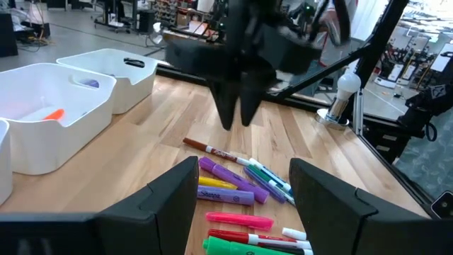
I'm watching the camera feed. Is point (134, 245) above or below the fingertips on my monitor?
below

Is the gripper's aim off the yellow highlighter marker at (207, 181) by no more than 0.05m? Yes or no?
no

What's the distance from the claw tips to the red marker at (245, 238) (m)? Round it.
about 0.19m

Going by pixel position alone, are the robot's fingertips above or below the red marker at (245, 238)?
above

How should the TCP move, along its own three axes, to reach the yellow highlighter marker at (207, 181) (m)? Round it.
left: 0.04m, down: 0.13m, forward: 0.19m

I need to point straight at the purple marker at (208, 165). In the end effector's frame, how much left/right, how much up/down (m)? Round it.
left: 0.04m, down: 0.12m

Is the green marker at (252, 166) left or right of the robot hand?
right

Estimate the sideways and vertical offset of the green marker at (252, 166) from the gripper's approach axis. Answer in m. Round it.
right: 0.03m, down: 0.14m

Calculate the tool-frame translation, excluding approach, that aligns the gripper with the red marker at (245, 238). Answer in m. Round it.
right: 0.01m, down: 0.15m

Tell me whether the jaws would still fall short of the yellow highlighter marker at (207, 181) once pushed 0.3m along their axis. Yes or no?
no

